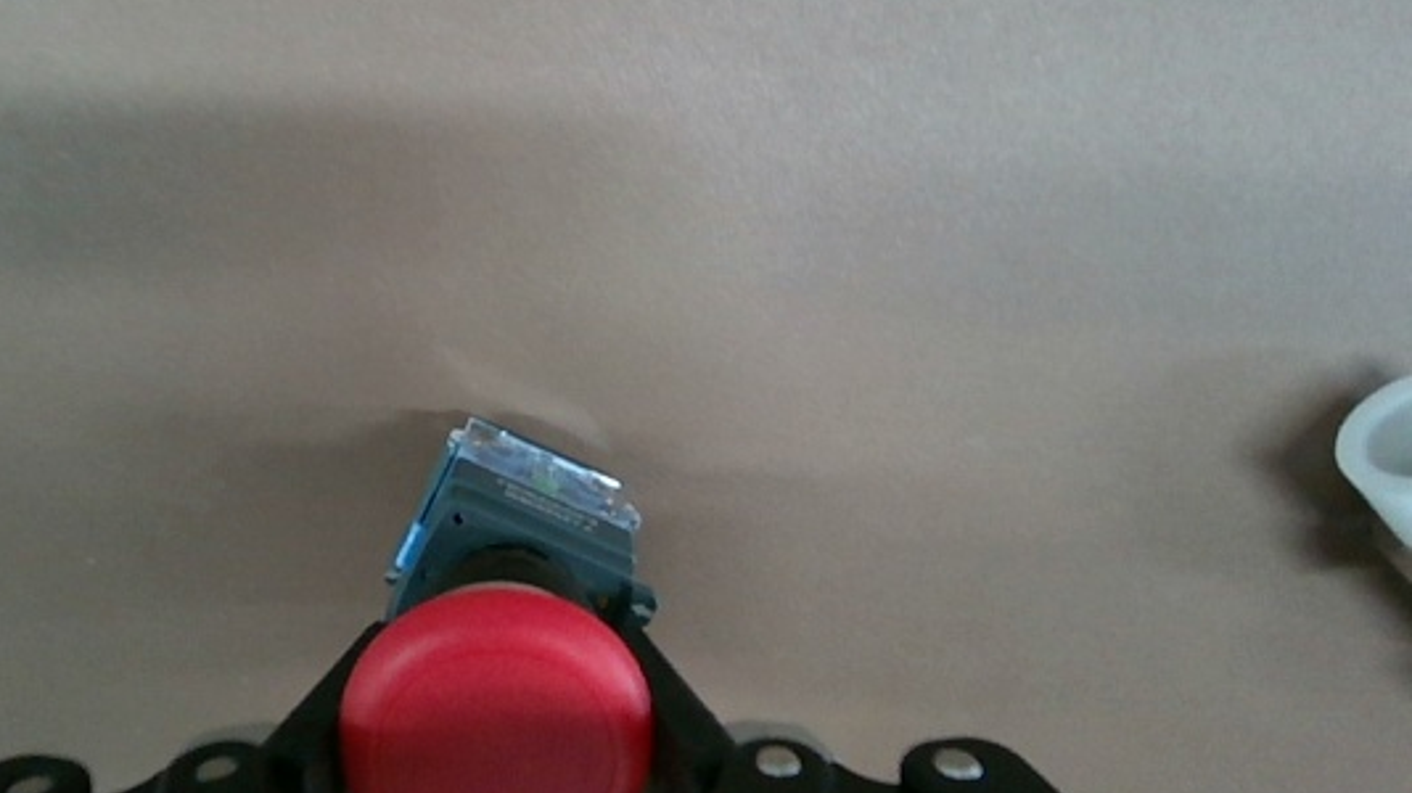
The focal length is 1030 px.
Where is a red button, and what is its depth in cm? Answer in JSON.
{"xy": [498, 720], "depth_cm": 12.8}
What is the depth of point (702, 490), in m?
0.208
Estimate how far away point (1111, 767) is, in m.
0.225
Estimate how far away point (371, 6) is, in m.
0.188
